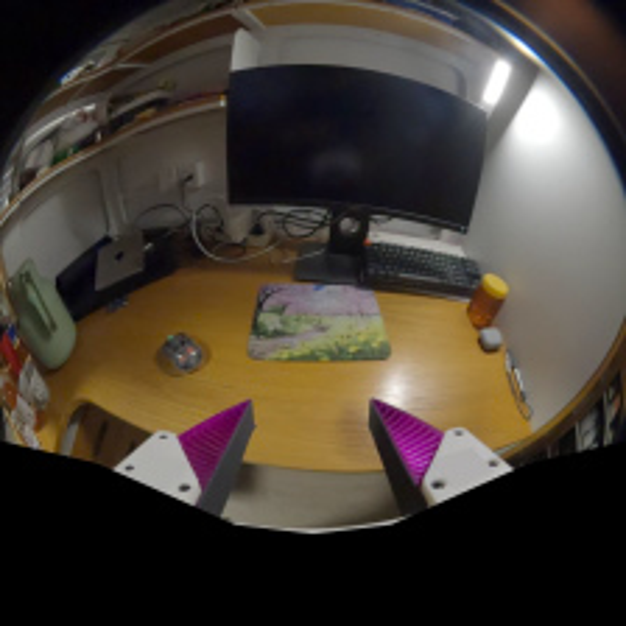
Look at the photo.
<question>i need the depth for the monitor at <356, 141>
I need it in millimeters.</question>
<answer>381 mm</answer>
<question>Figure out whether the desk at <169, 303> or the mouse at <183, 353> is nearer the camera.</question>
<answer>the mouse</answer>
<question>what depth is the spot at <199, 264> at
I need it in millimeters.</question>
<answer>628 mm</answer>
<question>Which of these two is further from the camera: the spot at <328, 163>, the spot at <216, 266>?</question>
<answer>the spot at <216, 266></answer>
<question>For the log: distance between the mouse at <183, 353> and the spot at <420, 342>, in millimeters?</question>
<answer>459 mm</answer>
